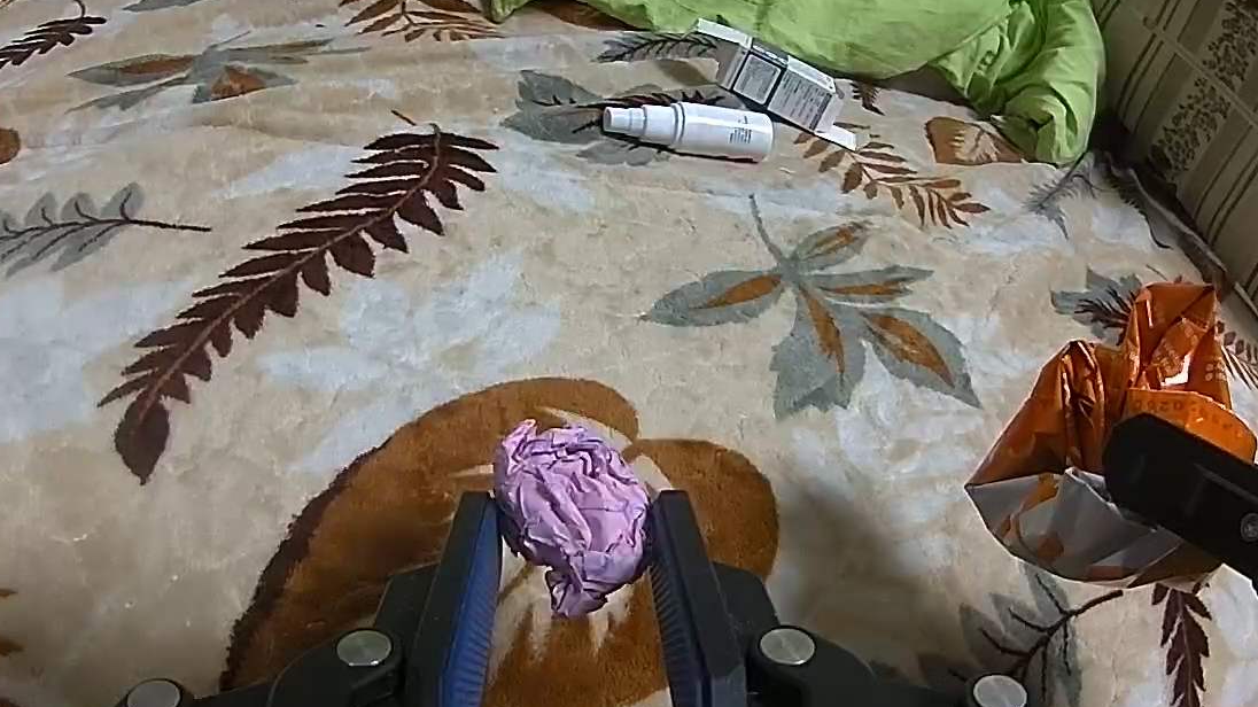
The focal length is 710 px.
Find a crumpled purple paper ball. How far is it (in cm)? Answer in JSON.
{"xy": [572, 536], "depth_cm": 11.0}
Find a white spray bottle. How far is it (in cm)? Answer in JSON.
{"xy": [686, 127], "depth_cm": 38.4}
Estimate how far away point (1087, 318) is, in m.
0.36
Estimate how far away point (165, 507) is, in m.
0.16
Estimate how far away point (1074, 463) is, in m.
0.13
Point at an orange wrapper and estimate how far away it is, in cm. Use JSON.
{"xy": [1120, 404], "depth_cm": 12.1}
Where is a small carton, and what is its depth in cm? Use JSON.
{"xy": [777, 79], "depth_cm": 45.3}
